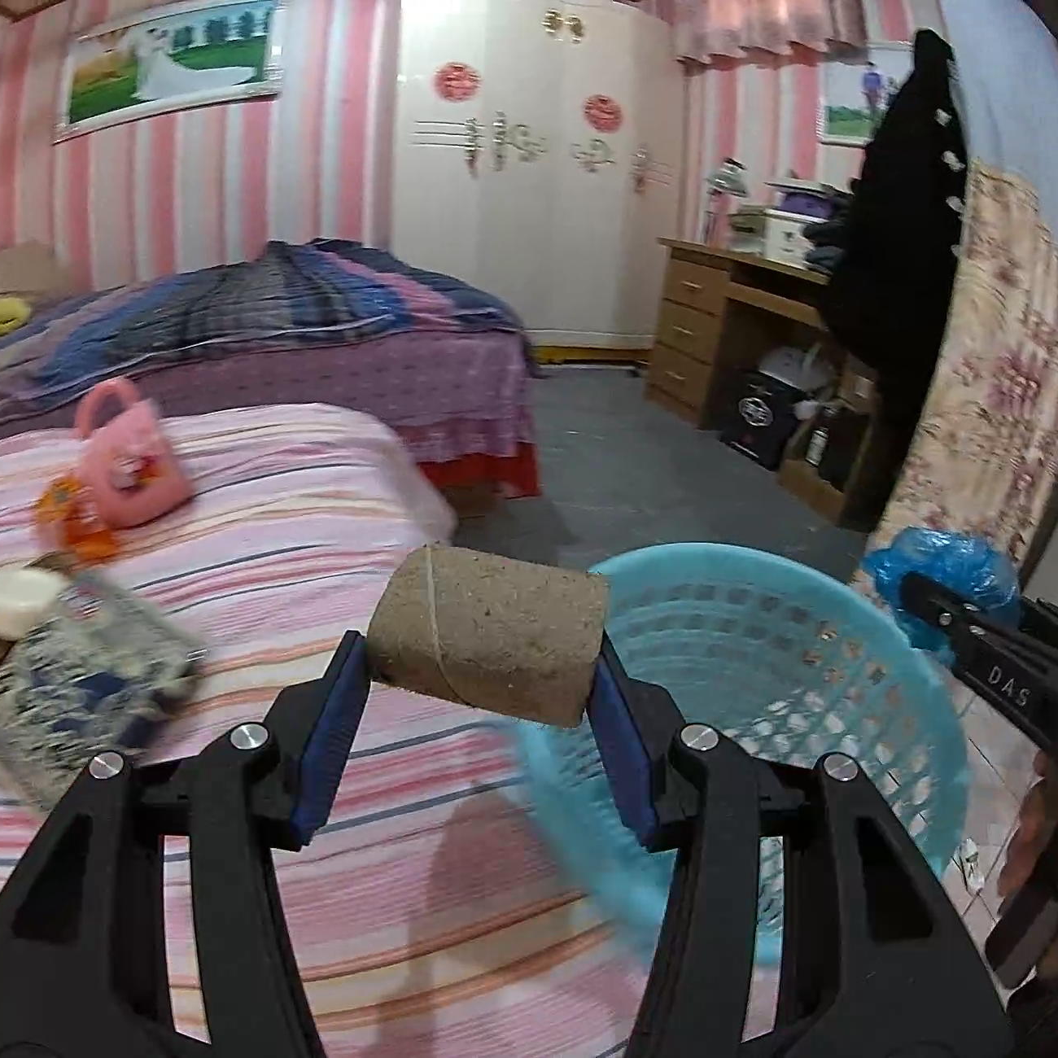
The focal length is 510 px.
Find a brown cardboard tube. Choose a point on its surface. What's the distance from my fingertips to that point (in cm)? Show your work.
Where the fingertips would meet: at (470, 649), depth: about 13.1 cm
Brown cardboard tube: at (465, 626), depth: about 11.3 cm
Forward = object depth - fingertip depth = 11.3 - 13.1 = -1.8 cm
Right of the fingertips: about -0.1 cm
Down from the fingertips: about -1.0 cm
Distance = sqrt(forward^2 + right^2 + down^2) = sqrt((-1.8)^2 + (-0.1)^2 + (-1.0)^2) = 2.1 cm
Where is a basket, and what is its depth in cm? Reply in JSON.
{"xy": [767, 652], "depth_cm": 29.5}
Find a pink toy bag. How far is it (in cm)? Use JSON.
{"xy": [135, 479], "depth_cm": 26.6}
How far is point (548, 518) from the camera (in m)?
1.251
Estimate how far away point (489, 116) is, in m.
1.736
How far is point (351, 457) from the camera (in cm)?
37.5
